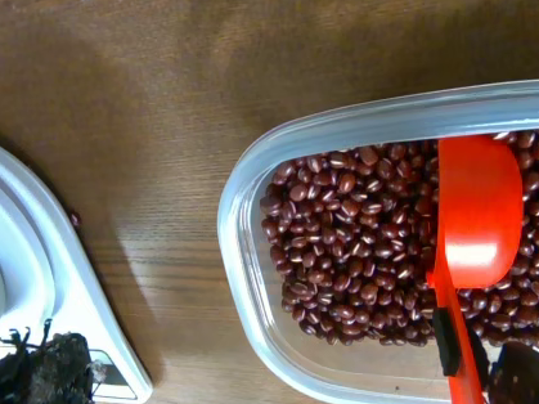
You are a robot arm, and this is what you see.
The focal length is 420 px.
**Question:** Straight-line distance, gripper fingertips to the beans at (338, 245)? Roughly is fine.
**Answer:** Distance is 7 cm.

